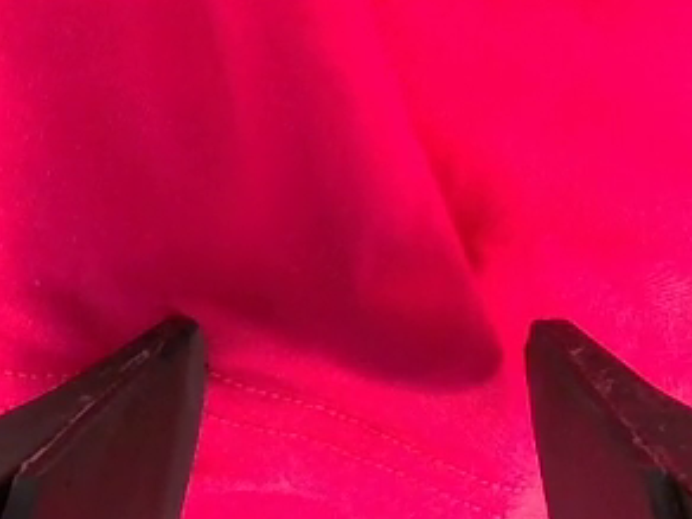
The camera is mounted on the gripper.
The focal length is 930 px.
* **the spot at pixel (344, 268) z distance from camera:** 14.5 centimetres
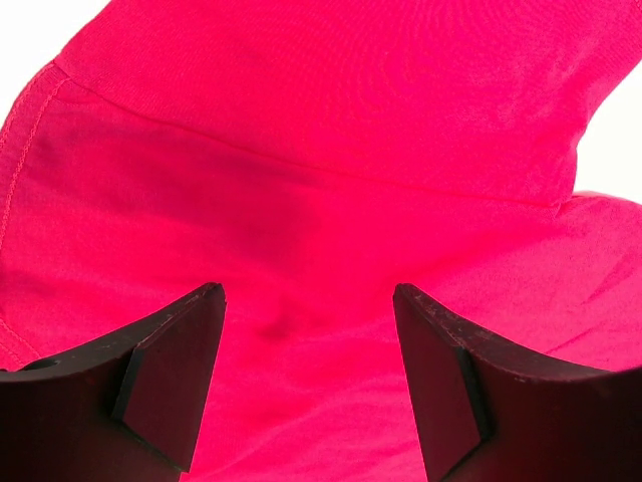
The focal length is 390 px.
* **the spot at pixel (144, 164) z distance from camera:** 14.5 centimetres
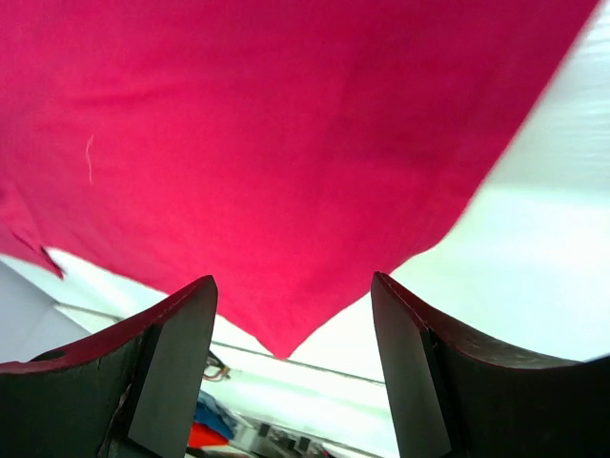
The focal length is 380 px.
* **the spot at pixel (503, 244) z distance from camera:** 20.9 centimetres
